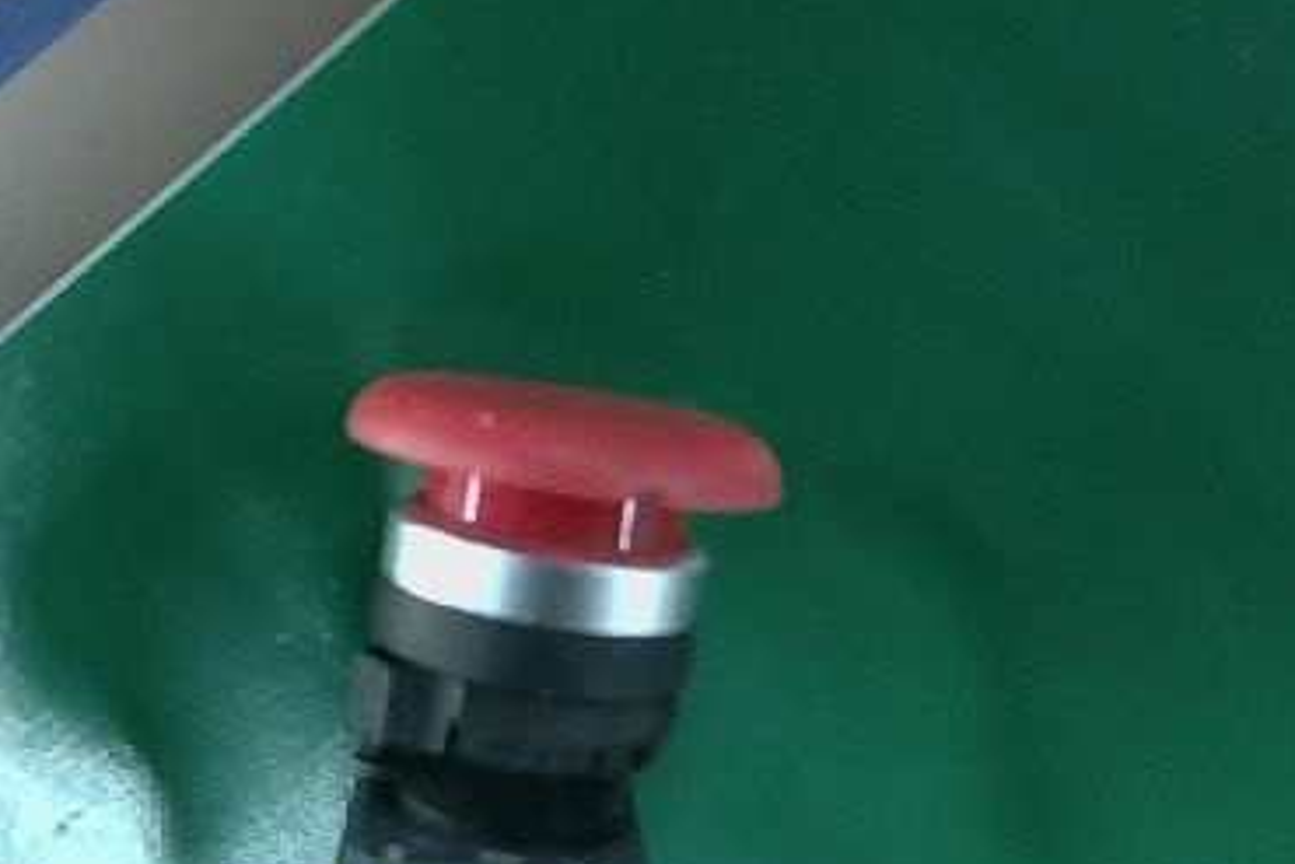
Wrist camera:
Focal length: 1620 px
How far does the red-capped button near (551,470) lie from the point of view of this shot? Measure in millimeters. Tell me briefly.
The camera sees the red-capped button near (551,470) at a depth of 141 millimeters.
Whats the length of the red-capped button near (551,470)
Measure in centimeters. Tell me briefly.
Tip to tip, the red-capped button near (551,470) measures about 4.1 centimeters.
